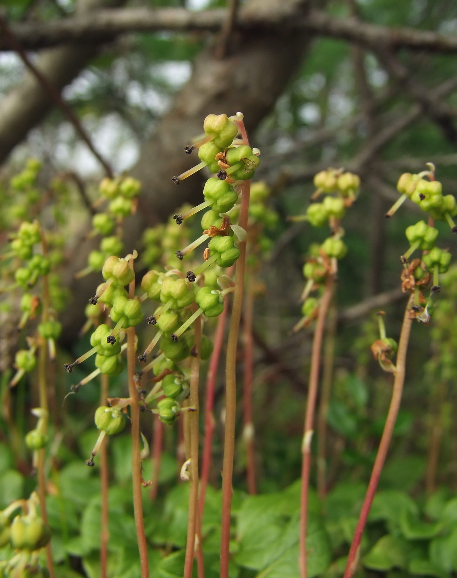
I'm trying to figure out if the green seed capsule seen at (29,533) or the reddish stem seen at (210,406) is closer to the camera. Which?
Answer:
The green seed capsule
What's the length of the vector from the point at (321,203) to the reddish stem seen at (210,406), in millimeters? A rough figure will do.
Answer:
57 mm
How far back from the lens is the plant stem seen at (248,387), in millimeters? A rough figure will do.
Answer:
220 mm
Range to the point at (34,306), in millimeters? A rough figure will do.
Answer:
178 mm
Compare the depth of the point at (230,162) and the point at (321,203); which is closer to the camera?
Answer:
The point at (230,162)
